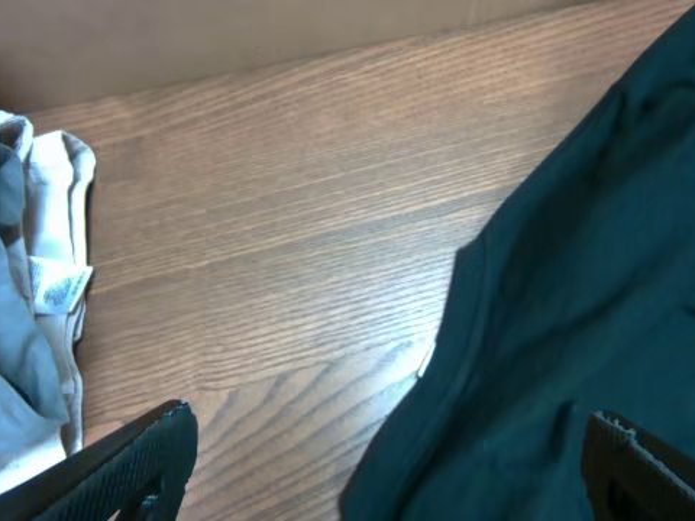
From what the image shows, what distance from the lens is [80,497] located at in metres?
0.065

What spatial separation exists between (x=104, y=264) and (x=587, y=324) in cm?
33.6

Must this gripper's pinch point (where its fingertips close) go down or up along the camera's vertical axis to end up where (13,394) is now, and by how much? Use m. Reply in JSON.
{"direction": "down", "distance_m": 0.029}

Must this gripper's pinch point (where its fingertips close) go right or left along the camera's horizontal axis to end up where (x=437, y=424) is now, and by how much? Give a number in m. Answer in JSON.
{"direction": "right", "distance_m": 0.049}

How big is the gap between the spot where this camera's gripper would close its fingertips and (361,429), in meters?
0.212

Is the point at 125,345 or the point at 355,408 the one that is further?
the point at 125,345

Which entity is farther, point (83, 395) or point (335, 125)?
point (335, 125)

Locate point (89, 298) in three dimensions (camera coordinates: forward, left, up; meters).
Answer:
(0.335, 0.174, -0.026)

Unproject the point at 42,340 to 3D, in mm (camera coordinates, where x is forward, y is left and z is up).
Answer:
(257, 157, -42)

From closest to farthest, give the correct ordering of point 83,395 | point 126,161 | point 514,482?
point 514,482, point 83,395, point 126,161

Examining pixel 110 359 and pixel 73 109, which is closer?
pixel 110 359

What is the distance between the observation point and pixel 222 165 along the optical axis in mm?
369

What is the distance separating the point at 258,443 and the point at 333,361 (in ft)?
0.221

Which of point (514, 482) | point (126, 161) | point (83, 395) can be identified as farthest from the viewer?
point (126, 161)

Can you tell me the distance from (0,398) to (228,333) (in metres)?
0.122

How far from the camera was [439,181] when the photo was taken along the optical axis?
1.166 feet

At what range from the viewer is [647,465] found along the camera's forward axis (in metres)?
0.068

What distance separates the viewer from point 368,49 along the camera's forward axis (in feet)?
1.325

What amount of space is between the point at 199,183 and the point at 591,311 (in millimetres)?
299

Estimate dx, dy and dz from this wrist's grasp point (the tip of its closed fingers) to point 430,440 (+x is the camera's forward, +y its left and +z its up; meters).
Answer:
(0.193, -0.044, -0.078)

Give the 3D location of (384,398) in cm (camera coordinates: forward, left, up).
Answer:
(30.0, -2.4, -8.9)

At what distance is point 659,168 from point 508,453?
0.766ft

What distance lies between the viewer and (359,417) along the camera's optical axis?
29.7cm

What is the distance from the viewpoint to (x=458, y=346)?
1.012ft

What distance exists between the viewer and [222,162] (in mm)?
370

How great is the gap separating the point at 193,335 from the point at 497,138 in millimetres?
270

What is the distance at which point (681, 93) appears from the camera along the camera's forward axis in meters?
0.341
